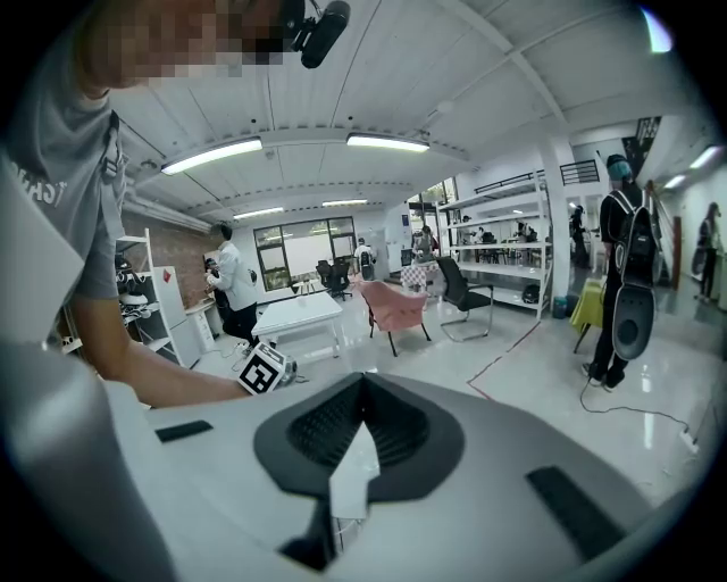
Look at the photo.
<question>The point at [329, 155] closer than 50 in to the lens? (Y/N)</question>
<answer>N.</answer>
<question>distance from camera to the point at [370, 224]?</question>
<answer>Around 512.6 cm.</answer>
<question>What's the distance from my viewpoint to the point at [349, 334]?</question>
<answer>Around 241.5 cm.</answer>
